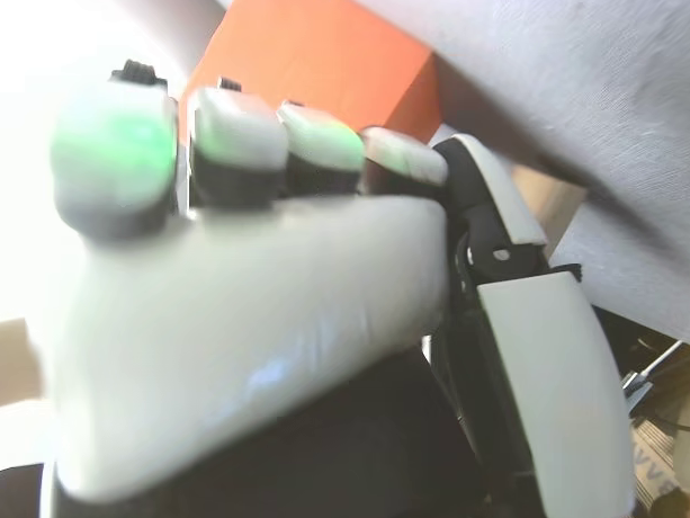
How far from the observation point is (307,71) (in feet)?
0.525

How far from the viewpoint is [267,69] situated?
16.6cm

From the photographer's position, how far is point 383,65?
151mm

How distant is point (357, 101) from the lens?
15.4cm

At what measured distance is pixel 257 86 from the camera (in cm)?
16.8

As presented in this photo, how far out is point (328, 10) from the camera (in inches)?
6.08

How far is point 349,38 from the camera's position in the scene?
0.153 metres

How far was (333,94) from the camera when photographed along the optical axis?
0.157m

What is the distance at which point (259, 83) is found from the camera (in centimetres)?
16.8

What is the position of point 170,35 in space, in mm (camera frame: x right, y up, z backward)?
(-163, 210, -335)

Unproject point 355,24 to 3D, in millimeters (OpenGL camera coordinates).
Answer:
(4, 99, -152)

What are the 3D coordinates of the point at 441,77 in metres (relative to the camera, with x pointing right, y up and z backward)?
(0.044, 0.083, -0.163)
